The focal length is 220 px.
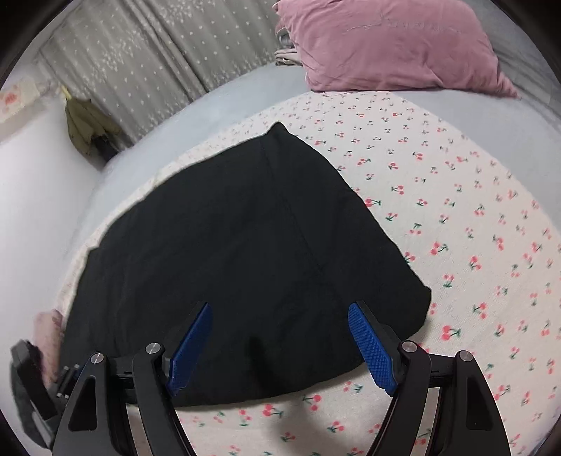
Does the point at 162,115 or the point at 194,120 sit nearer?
the point at 194,120

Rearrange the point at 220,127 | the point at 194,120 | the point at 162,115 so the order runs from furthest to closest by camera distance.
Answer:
the point at 162,115 > the point at 194,120 > the point at 220,127

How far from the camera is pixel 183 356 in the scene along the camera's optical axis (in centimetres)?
7.2

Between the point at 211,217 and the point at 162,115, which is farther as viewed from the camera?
the point at 162,115

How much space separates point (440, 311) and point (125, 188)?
876mm

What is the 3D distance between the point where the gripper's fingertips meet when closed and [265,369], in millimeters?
55

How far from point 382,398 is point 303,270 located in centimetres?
12.1

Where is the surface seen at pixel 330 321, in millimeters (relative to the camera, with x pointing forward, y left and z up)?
(138, -33, -52)

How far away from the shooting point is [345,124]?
31.4 centimetres

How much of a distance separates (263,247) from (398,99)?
403 mm

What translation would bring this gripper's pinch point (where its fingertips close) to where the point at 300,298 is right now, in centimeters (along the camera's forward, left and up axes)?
(2.7, -1.3, -0.3)

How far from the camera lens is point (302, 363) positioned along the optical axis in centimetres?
13.2

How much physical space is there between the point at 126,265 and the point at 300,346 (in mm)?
280

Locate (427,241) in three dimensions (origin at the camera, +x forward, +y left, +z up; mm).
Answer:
(169, -137, 4)

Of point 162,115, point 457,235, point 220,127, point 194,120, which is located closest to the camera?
point 457,235

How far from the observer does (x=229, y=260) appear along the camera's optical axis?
0.662 ft

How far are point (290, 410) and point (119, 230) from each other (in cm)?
41.3

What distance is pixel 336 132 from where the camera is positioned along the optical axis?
0.311 m

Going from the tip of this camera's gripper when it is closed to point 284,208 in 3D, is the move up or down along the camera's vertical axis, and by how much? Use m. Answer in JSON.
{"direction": "up", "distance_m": 0.072}

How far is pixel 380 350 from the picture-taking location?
0.236ft

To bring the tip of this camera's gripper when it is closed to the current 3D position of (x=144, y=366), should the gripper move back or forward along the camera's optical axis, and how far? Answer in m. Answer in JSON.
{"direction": "back", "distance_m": 0.071}

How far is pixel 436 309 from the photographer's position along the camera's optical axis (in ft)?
0.451

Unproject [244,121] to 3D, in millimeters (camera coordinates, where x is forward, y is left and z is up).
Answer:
(476, 93, 313)

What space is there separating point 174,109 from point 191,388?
2.396 m

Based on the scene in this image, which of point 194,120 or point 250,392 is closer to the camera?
point 250,392

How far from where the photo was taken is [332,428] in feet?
0.386

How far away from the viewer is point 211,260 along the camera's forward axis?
20.8 cm
